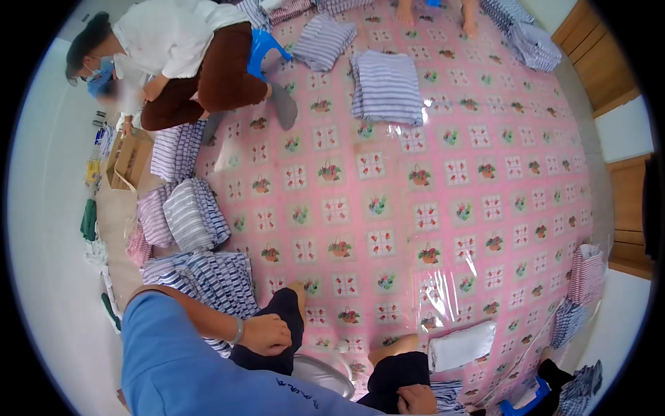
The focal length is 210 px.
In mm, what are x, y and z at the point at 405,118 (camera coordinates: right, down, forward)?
(272, -336, 718)

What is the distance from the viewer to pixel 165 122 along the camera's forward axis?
0.619m

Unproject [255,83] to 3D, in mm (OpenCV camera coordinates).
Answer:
(-248, -401, 574)

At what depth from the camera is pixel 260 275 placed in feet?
2.802

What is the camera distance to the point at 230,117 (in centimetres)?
89.9

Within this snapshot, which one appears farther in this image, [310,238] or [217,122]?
[217,122]

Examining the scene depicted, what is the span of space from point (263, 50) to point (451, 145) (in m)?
0.854

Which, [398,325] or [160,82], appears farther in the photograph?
[398,325]

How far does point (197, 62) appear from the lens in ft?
1.564

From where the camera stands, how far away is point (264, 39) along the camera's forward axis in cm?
69.0

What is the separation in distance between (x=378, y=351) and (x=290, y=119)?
103.0 centimetres

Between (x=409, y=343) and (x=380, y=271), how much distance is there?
358 millimetres

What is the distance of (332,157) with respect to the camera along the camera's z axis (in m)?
0.796

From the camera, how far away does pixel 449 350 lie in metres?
0.648

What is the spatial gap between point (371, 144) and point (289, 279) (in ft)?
2.045

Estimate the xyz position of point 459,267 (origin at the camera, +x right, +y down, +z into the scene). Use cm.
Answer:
(48.2, 22.7, 69.0)

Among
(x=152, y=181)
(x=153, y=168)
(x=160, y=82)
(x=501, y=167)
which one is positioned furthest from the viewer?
(x=152, y=181)

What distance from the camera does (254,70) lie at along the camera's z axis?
692mm

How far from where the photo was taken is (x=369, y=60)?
684mm

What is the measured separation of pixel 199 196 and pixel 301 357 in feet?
2.631

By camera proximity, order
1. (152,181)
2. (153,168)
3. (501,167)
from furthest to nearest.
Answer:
(152,181) → (153,168) → (501,167)

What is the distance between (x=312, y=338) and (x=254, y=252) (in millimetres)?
462

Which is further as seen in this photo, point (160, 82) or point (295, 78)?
point (295, 78)
